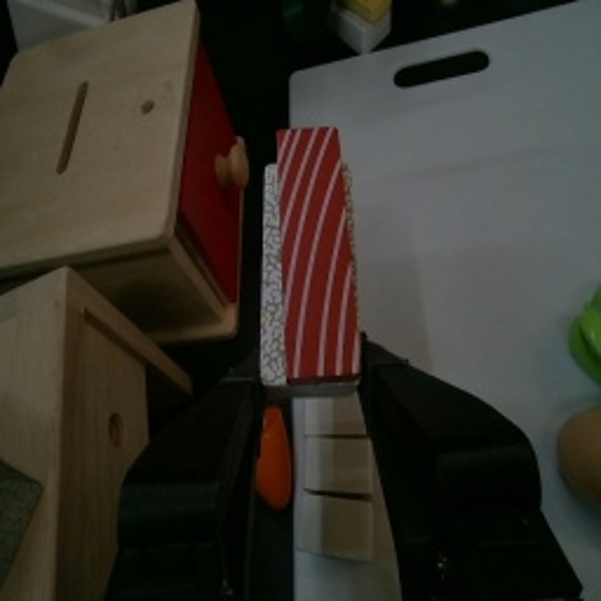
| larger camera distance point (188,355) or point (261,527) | point (188,355) |
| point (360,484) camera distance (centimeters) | 19.4 |
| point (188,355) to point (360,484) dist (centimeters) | 13.0 |
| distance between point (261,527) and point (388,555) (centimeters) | 6.8 |
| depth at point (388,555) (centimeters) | 18.6 |
